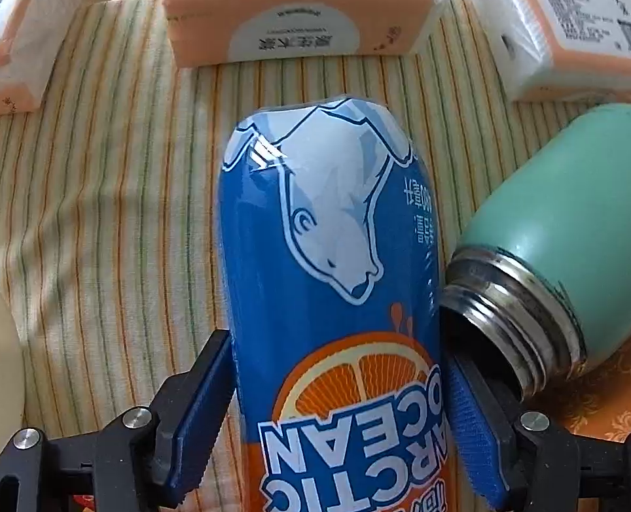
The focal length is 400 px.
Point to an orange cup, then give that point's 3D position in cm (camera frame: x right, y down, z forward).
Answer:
[628, 388], at (12.0, 5.4, 11.4)

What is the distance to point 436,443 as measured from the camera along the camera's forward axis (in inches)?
3.56

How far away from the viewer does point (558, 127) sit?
17.6cm

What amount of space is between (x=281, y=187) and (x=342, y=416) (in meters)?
0.052

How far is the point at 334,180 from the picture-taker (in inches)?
3.40

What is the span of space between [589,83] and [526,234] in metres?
0.113

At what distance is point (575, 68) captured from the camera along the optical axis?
13.3cm

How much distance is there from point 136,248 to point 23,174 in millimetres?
64

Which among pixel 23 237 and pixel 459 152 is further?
pixel 459 152

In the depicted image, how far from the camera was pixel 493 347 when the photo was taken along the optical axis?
101mm

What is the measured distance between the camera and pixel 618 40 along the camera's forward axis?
5.25 inches

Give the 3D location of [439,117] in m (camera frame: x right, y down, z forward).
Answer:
(0.055, -0.061, 0.164)

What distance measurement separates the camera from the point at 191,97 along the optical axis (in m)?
0.149

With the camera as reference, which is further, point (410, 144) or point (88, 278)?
point (88, 278)

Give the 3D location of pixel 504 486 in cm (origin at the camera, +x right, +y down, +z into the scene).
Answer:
(3.6, 4.5, 6.2)

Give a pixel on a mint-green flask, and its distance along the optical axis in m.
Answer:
[584, 232], 0.094 m

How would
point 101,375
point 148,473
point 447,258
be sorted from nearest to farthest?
point 148,473 < point 101,375 < point 447,258

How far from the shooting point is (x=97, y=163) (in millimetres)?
140

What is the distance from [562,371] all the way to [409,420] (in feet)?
0.165
